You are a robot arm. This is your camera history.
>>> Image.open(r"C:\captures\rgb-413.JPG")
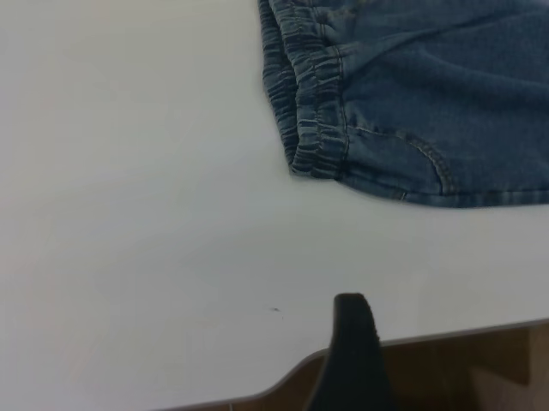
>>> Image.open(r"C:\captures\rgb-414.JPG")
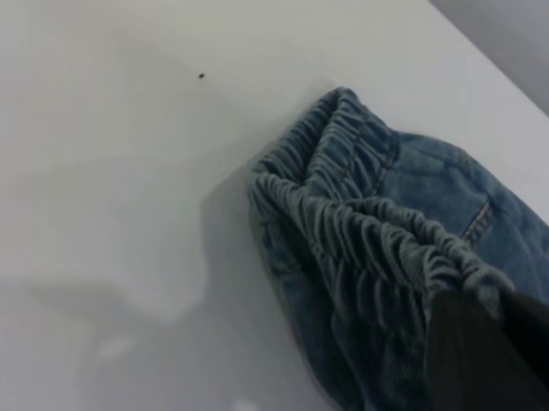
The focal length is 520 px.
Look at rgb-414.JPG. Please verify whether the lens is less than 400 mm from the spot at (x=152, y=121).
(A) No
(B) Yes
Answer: (B)
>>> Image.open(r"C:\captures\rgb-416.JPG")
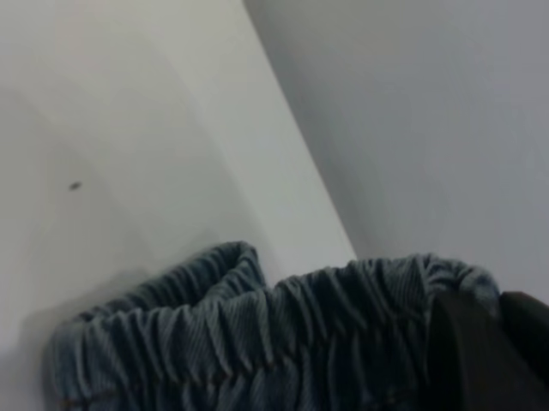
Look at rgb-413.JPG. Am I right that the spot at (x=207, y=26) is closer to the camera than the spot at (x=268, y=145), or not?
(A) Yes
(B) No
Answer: (B)
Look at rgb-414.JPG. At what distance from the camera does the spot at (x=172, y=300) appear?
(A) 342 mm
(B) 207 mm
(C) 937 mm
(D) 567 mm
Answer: (B)
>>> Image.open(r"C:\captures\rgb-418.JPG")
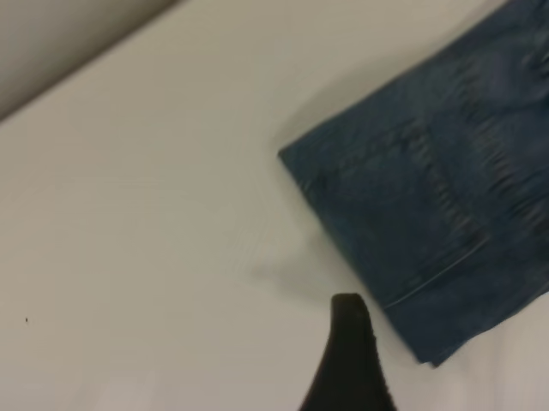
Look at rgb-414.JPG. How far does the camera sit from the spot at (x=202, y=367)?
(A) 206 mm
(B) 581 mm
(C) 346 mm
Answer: (A)
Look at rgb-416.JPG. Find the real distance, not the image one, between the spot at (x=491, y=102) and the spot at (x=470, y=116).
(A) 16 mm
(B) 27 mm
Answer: (A)
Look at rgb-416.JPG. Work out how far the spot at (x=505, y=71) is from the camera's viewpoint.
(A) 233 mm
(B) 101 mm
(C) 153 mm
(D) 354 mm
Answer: (D)
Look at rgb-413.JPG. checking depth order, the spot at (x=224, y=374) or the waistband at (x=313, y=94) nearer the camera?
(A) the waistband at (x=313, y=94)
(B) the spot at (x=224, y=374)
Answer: (B)
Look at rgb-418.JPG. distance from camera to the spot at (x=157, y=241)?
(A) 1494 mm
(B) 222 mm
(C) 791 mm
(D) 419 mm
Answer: (D)
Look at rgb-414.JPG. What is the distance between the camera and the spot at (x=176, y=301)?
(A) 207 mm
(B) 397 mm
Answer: (A)
